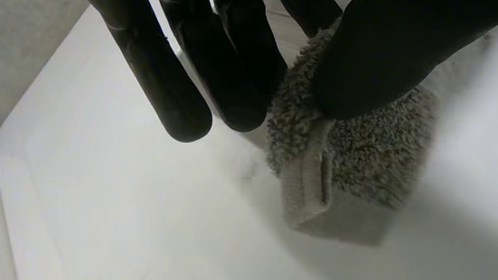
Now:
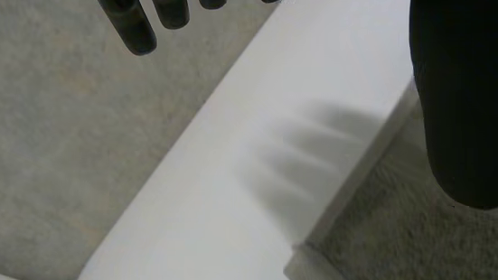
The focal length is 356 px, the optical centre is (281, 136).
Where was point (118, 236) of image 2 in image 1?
[30, 99]
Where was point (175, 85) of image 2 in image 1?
out of view
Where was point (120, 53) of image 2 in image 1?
out of view
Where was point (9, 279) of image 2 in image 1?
out of view
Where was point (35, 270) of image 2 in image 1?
out of view
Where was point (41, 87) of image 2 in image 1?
out of view
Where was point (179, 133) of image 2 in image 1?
[76, 19]
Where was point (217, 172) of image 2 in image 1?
[109, 43]
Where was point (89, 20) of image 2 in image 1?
out of view
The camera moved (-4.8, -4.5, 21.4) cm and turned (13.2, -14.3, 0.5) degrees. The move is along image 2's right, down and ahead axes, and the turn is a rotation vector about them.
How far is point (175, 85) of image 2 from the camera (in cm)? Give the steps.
Match in image 1: out of view, so can't triangulate
Estimated depth ≈ 51.0 cm
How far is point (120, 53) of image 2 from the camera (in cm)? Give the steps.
Match in image 1: out of view, so can't triangulate
Estimated depth ≈ 46.9 cm
